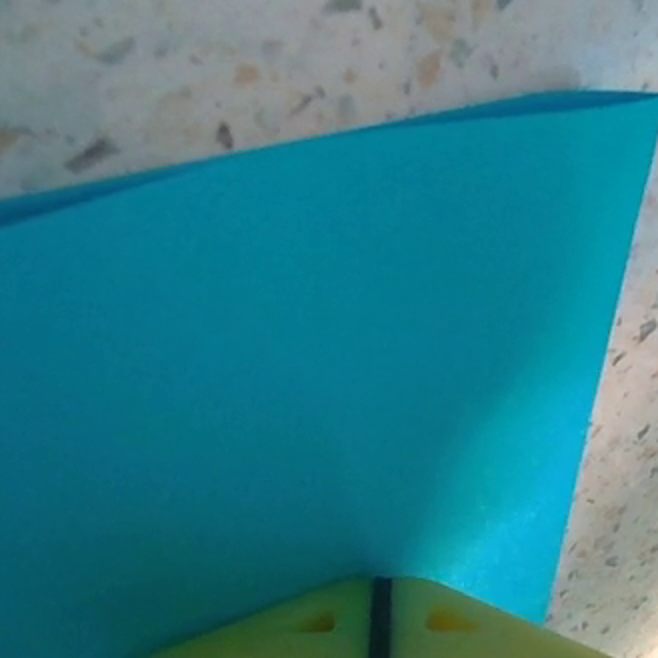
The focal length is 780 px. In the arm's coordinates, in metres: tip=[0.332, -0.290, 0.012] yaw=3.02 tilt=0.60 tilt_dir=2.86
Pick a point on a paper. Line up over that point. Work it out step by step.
Paper: at (169, 437)
Going straight down, the gripper lands at: (378, 619)
Offset right in the picture ≈ -0.021 m
Offset up in the picture ≈ 0.039 m
Picture right, in the arm's axes = (cos(yaw), sin(yaw)) = (cos(3.02), sin(3.02)) = (-0.993, 0.121)
Picture up, in the arm's axes = (-sin(yaw), cos(yaw)) = (-0.121, -0.993)
Move = offset right × picture right + offset up × picture up = -0.021 × (-0.993, 0.121) + 0.039 × (-0.121, -0.993) = (0.016, -0.041) m
New position = tip + move = (0.332, -0.290) + (0.016, -0.041) = (0.348, -0.331) m
Distance to move = √(0.016² + (-0.041)²) = 0.044 m
Lined up before the move (within 0.02 m)? 0.044 ≥ 0.02, so no
